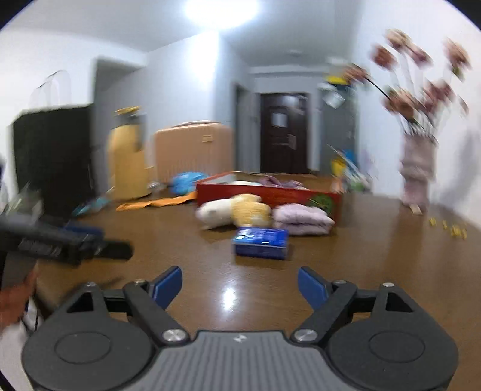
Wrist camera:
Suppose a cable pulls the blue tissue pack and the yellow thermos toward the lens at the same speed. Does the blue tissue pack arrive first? yes
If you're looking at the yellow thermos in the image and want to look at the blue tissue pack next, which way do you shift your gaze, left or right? right
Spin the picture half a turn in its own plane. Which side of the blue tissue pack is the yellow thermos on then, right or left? right
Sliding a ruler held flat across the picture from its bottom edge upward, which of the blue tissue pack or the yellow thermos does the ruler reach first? the blue tissue pack
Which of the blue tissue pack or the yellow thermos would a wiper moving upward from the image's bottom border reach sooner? the blue tissue pack
